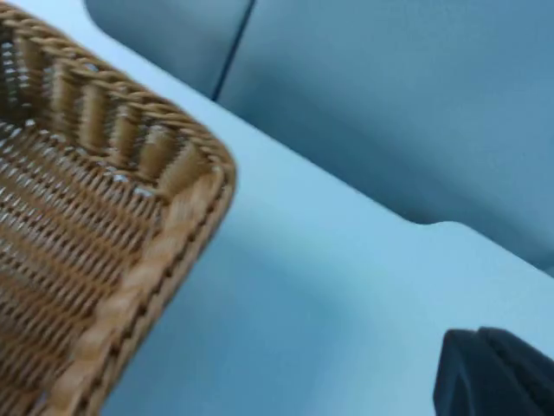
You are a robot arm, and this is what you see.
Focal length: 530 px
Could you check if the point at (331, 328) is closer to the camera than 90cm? Yes
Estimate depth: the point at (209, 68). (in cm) 52.3cm
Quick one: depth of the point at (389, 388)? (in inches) 17.5in
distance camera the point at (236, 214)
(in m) 0.453m
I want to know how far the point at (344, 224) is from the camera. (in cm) 48.4cm
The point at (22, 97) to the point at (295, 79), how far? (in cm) 22.7cm
